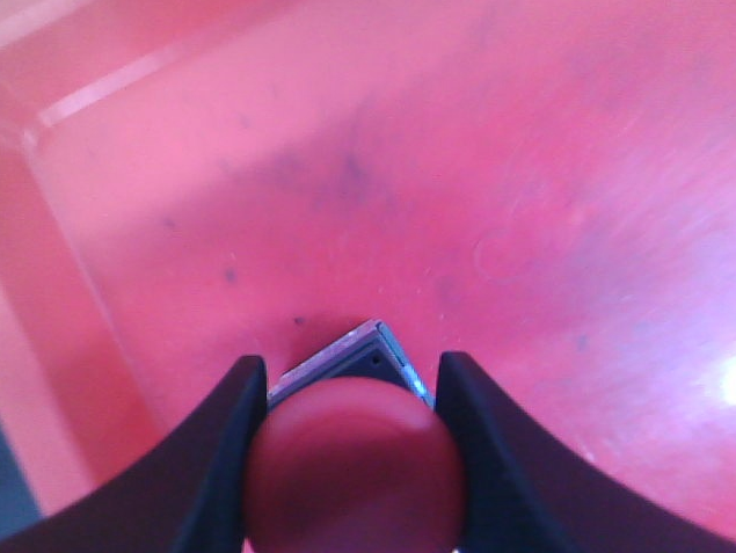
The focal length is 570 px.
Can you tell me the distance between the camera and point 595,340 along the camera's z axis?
18.6cm

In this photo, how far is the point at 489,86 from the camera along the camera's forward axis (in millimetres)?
191

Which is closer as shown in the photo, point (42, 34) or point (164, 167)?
point (42, 34)

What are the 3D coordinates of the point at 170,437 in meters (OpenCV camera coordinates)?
(-0.029, 0.024, 0.085)

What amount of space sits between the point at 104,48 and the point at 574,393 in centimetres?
18.4

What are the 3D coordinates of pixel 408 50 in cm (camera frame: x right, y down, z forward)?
(1.4, -7.7, 19.1)

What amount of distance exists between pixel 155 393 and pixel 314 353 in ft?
0.17

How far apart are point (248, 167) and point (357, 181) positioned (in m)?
0.04

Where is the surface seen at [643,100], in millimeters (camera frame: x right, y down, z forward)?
(92, -59, 191)

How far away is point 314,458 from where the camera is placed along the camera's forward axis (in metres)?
0.09

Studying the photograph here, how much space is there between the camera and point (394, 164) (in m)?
0.19

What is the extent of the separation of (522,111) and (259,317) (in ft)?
0.36

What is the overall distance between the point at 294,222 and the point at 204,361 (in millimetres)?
54

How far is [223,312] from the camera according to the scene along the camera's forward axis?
18.6cm

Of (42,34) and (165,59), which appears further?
(165,59)

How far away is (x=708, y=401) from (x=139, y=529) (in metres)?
0.18

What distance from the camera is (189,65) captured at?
0.622ft

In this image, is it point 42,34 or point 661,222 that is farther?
point 661,222

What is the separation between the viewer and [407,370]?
5.83 inches

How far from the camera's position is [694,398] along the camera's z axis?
7.30 inches

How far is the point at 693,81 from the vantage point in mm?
192
